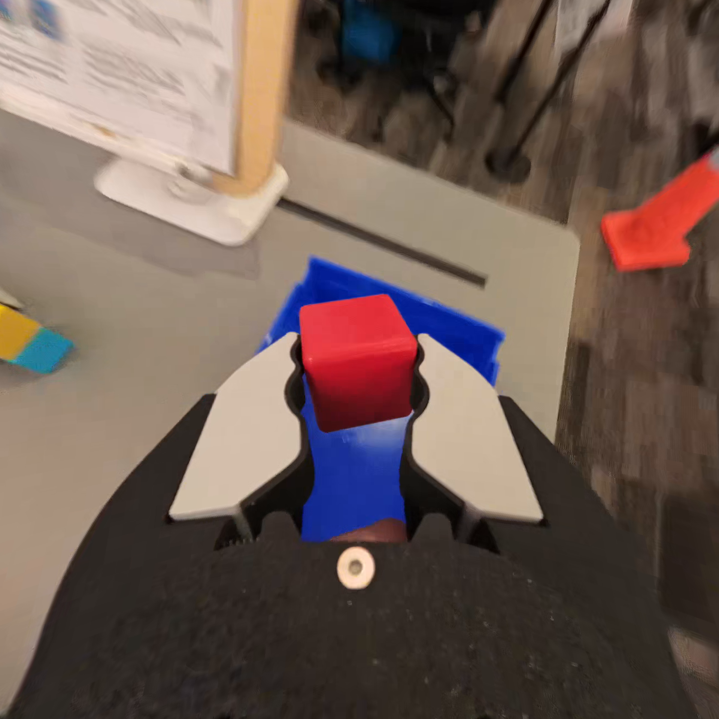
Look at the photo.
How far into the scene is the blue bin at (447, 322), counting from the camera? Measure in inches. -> About 12.4 inches from the camera.
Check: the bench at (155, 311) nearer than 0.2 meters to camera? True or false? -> False
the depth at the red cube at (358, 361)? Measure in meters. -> Somewhere near 0.108 meters.
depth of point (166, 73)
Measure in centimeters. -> 25.5 centimeters from the camera.
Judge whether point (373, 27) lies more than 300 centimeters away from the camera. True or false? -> False
